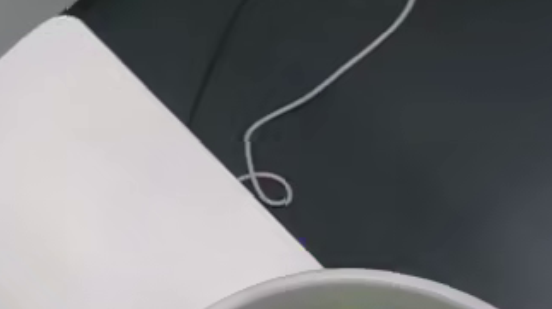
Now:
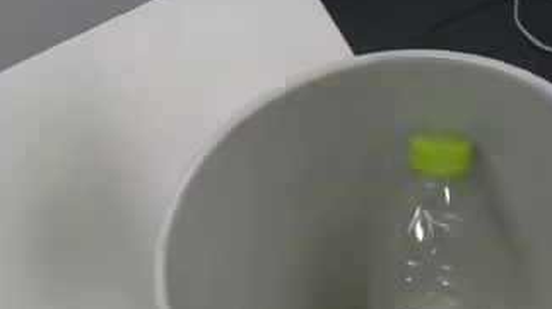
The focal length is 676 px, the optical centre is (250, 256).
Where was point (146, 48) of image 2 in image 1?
out of view
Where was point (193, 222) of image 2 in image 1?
out of view
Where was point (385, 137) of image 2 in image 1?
out of view
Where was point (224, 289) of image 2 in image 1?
out of view
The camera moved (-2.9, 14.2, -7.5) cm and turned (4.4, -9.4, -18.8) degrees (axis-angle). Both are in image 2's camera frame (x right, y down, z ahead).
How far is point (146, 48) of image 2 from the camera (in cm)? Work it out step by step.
Same point in image 1: out of view, so can't triangulate
Depth ≈ 76.4 cm
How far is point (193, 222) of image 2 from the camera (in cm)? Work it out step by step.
Same point in image 1: out of view, so can't triangulate
Depth ≈ 33.6 cm
